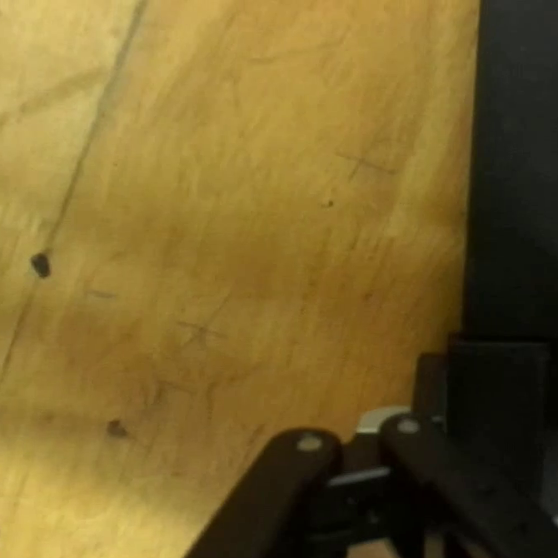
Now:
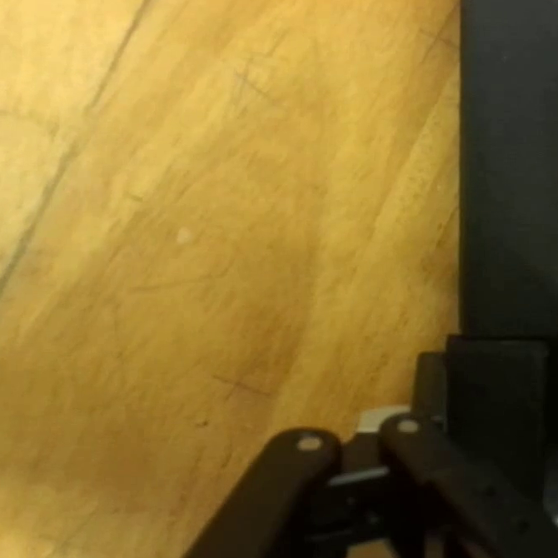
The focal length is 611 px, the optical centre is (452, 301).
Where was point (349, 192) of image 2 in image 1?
out of view
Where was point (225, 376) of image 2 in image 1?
[348, 154]
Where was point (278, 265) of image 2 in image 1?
[397, 30]
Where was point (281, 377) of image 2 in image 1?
[405, 153]
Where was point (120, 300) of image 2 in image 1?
[238, 74]
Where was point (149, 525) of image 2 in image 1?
[282, 311]
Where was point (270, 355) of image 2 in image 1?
[393, 129]
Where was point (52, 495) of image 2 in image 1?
[186, 281]
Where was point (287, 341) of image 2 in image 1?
[410, 114]
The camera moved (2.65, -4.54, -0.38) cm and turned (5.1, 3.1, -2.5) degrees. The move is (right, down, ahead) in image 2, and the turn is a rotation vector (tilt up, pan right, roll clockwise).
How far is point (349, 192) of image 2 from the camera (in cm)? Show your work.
Match in image 1: out of view, so can't triangulate
Depth ≈ 16.2 cm
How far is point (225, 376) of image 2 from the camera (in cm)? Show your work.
Match in image 1: (348, 154)
Lens distortion: small
Without the rotation = (348, 154) rotated by (-5.1, -3.1, 2.5) degrees = (321, 204)
Disparity in y = 204 - 376 = -172 px
Pixels from centre = 204 - 301 = -97 px
Depth = (focal length · move down - pixels from centre · move ahead) / disparity = (611 · (-4.54) - (-97) · (-0.38)) / (-172) = (-2773.94 - 36.86) / (-172) = -2810.8 / (-172) = 16.3 cm
